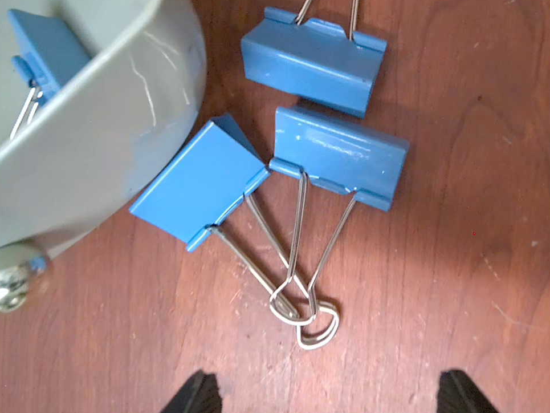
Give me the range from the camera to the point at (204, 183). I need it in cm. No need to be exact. Somewhere near 16 centimetres.
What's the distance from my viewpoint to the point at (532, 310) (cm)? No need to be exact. About 14 centimetres.
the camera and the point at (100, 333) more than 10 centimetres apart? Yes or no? yes
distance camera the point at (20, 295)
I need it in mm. It's about 138 millimetres away.
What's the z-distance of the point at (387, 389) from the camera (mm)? It's roughly 159 millimetres from the lens.
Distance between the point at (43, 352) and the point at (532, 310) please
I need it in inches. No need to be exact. 9 inches or so.
